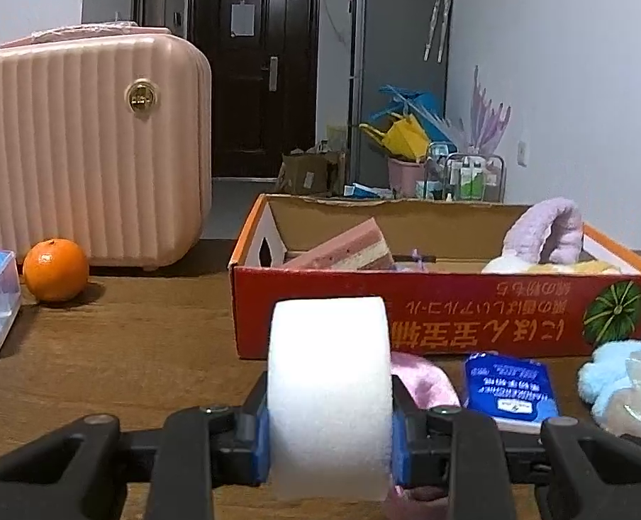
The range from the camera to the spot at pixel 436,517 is 195mm.
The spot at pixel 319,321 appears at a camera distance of 133mm.
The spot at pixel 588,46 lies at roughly 1311mm from the camera.
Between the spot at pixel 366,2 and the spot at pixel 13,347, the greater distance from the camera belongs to the spot at pixel 366,2.
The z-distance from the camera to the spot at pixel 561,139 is 1546mm.
